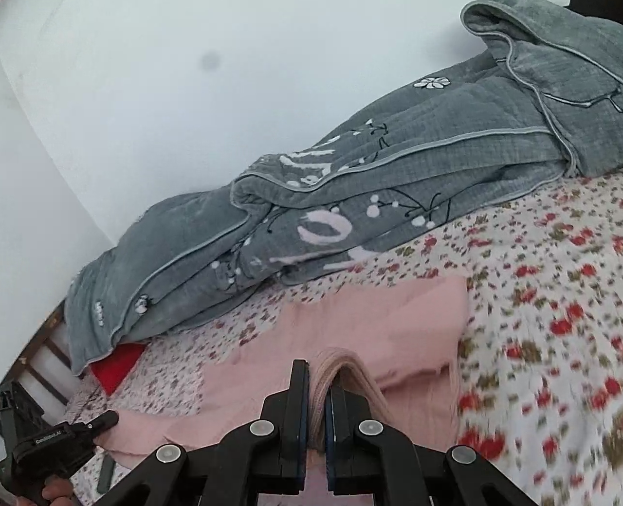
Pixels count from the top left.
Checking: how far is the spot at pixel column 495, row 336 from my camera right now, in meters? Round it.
Depth: 0.24 m.
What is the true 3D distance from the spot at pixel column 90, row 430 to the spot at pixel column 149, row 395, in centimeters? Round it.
Looks like 42 cm.
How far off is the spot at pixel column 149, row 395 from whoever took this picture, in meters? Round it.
About 0.58 m.
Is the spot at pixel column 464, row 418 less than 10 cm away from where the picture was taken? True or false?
False
